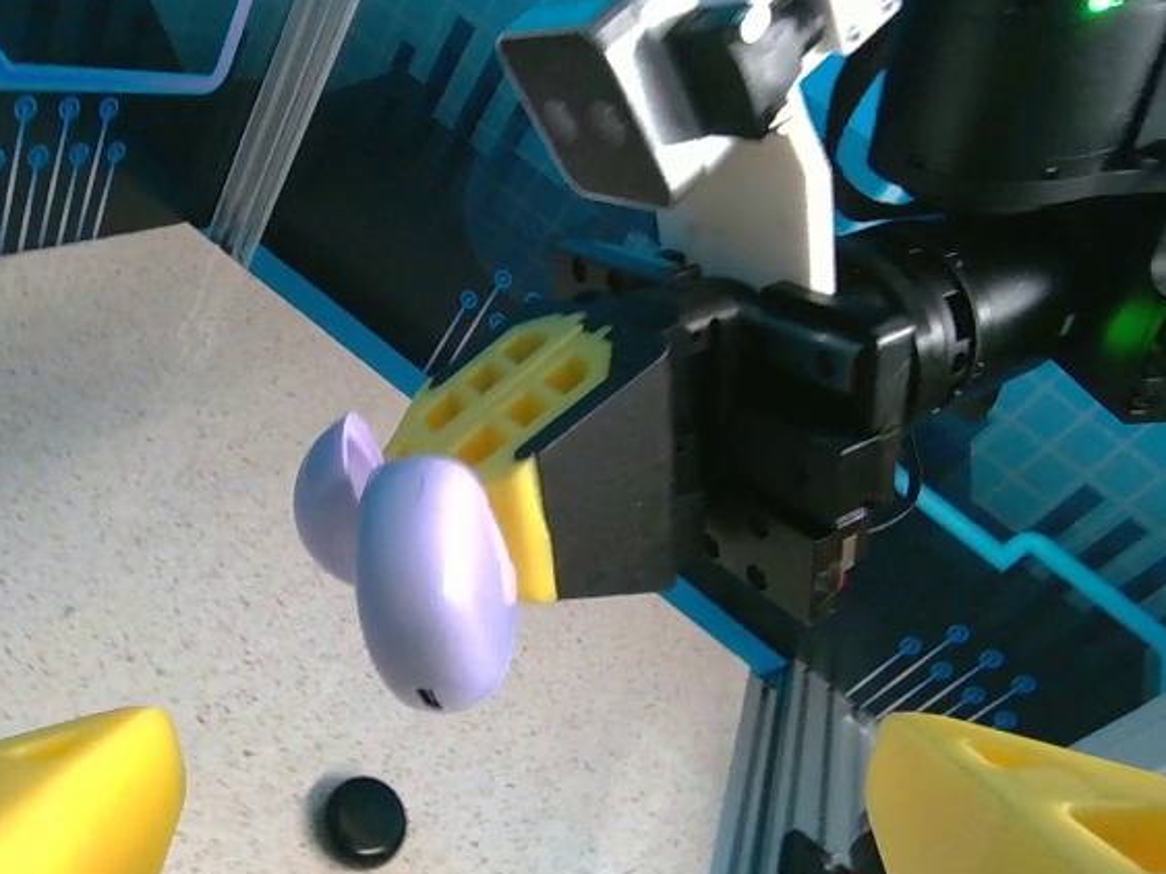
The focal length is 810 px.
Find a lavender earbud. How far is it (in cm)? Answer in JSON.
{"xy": [435, 576], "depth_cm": 12.6}
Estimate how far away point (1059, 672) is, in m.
0.71
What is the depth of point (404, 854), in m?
0.45
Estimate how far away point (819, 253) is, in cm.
16.9
